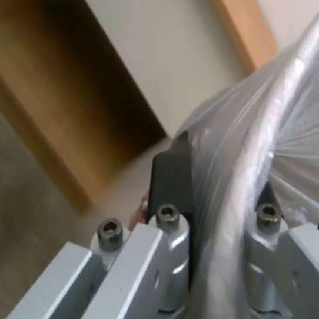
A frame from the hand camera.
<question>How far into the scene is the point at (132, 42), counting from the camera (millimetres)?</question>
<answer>About 416 millimetres</answer>
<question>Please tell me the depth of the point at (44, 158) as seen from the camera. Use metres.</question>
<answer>About 0.595 metres</answer>
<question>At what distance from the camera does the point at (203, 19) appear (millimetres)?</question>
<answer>About 369 millimetres</answer>
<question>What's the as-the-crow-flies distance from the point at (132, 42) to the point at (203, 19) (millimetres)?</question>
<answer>About 107 millimetres</answer>
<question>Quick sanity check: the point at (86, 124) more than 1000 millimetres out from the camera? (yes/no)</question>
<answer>No</answer>
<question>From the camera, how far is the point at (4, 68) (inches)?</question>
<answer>About 21.3 inches</answer>
